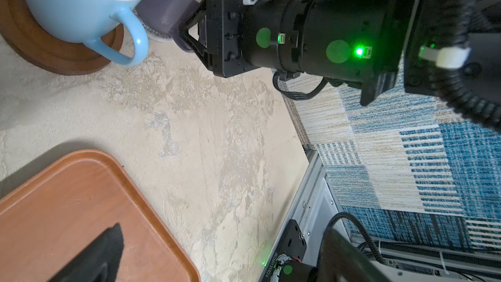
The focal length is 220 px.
the round dark wooden coaster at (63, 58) lateral displacement from the jaws:
0.15m left
gripper advance to level with the round dark wooden coaster:
0.15m
vertical aim offset for the round dark wooden coaster, gripper frame:
0.04m up
